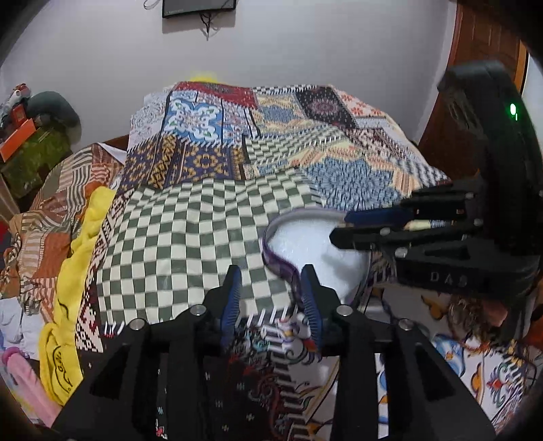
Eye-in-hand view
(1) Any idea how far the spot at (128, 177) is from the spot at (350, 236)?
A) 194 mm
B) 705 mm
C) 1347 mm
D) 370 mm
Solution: D
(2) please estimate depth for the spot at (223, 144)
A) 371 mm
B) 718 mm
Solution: A
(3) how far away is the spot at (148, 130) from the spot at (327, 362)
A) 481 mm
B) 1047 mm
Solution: A
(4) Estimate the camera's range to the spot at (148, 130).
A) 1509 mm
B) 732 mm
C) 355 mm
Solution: C
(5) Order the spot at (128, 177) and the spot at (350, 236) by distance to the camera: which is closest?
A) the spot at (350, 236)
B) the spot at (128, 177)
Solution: A
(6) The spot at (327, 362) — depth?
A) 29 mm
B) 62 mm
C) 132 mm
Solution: C
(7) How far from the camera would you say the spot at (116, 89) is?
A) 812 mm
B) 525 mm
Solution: A
